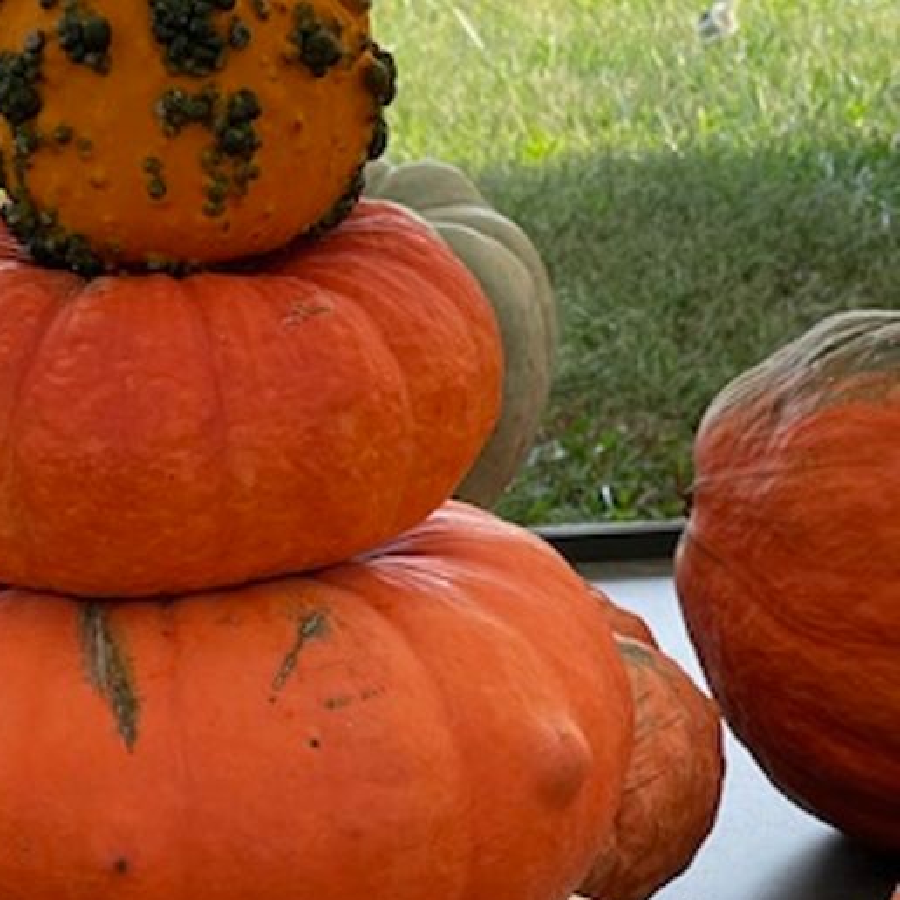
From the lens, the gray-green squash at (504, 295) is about 2.25 metres away.
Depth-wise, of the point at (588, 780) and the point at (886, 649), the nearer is the point at (588, 780).
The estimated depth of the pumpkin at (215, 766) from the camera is 1.52 metres.
